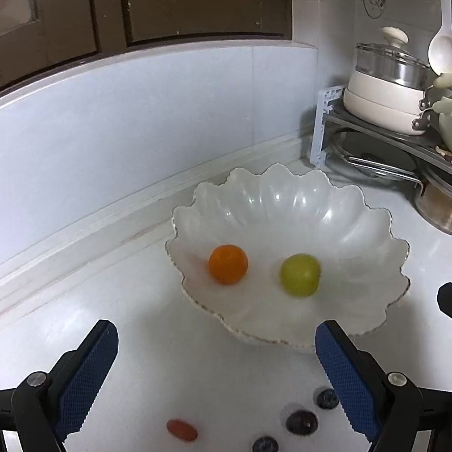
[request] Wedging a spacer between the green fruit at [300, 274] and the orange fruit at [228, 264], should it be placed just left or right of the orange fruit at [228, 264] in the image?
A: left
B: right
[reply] B
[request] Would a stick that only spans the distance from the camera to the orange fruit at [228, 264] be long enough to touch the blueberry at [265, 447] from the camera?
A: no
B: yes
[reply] B
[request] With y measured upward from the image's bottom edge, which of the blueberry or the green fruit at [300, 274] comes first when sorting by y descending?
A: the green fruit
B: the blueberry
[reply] A
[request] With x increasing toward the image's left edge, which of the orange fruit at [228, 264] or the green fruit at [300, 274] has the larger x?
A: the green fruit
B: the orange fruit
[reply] B
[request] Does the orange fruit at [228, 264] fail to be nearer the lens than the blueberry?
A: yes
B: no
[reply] A
